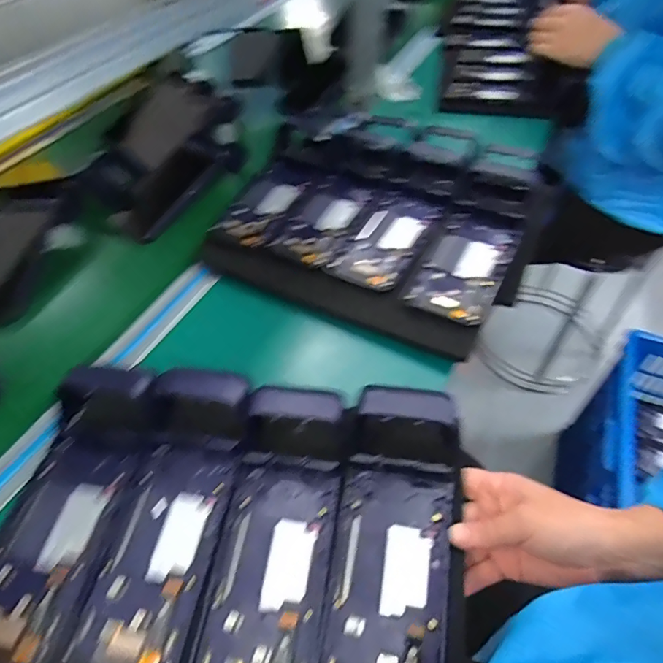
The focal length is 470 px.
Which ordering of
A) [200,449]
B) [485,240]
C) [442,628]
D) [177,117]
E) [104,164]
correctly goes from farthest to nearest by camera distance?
[177,117] > [104,164] > [485,240] > [200,449] > [442,628]

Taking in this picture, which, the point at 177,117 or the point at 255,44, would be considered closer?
the point at 177,117

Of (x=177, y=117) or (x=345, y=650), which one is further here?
(x=177, y=117)

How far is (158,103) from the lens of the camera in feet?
2.95

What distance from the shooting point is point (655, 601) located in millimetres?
254

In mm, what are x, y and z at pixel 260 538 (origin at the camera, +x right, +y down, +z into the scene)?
(-55, 159, 358)

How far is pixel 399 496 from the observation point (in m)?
0.37

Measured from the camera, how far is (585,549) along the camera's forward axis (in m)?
0.32

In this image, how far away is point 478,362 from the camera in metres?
1.39

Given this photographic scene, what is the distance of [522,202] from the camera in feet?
1.96

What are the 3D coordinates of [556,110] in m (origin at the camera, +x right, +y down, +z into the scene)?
(0.395, -0.387, 0.818)

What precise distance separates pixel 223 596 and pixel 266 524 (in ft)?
0.18

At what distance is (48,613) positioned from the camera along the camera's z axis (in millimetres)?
319

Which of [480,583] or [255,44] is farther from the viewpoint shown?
[255,44]

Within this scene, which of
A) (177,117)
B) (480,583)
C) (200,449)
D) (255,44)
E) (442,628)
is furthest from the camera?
(255,44)

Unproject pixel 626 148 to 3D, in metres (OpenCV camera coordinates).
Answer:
(0.471, -0.292, 0.745)

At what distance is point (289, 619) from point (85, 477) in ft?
0.67

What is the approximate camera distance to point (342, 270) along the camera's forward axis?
51.9cm

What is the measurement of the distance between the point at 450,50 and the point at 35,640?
113.8 cm

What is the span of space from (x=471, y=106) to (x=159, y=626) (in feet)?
3.05

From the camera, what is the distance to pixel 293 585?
333 mm

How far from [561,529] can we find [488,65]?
0.94 m

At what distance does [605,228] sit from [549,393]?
664 mm
